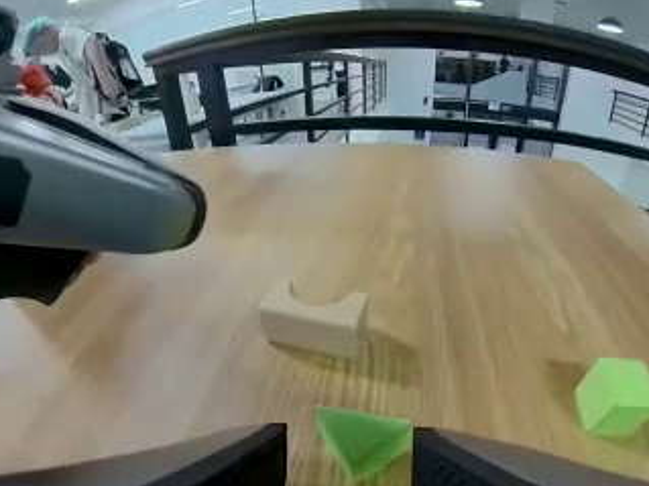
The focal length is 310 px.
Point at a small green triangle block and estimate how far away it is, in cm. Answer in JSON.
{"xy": [365, 442], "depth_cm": 13.4}
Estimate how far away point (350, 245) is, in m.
0.280
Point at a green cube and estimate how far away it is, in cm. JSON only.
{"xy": [617, 399], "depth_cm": 11.4}
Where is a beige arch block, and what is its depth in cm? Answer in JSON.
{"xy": [310, 326], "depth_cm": 16.7}
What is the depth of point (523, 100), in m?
5.570
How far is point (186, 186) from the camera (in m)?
0.091
